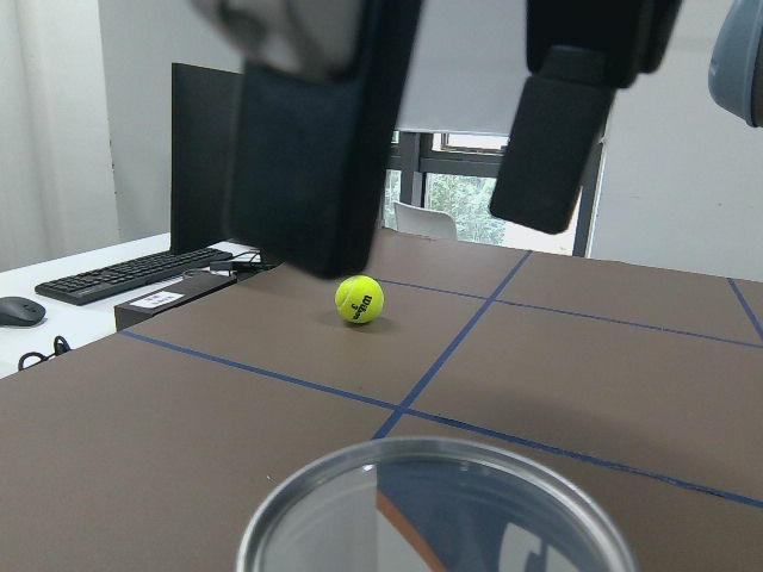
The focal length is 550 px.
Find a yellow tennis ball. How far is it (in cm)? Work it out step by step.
Location: (359, 297)
Edge pixels: (335, 299), (383, 299)
Size in the image = 383 − 335 = 48 px
Real size ≈ 6.6 cm
Distance = focal length × real size / size in the image = 550 × 6.6 / 48 = 75.6 cm
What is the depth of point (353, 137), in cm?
7.1
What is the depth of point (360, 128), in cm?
7.0
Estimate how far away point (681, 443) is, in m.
0.534
